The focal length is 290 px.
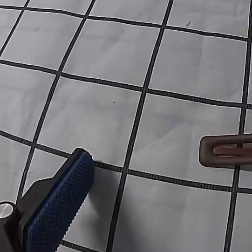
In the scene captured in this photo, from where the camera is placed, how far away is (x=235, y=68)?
130 mm

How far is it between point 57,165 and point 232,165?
0.078m

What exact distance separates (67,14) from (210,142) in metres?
0.110

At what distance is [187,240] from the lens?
0.109m

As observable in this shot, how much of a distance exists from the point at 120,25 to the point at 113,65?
25 mm

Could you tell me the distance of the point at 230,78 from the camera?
12.9 cm

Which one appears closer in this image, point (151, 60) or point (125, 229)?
point (125, 229)

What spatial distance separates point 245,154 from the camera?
0.114 meters

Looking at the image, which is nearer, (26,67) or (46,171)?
(46,171)

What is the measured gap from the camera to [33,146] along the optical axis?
135mm

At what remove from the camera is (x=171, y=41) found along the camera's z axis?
0.464 ft

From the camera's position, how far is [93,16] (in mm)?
156

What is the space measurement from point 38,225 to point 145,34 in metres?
0.108

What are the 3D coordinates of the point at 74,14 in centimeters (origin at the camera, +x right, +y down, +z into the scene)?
(-3.3, -6.3, 15.9)

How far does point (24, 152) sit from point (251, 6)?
14.6 centimetres

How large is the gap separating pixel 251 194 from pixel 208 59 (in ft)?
0.225

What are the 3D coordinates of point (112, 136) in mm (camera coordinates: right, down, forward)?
(-6, 5, 130)

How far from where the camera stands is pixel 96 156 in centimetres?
12.8

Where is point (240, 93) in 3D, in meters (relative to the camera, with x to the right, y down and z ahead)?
(0.054, -0.014, 0.125)

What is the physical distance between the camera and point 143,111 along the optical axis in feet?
0.430
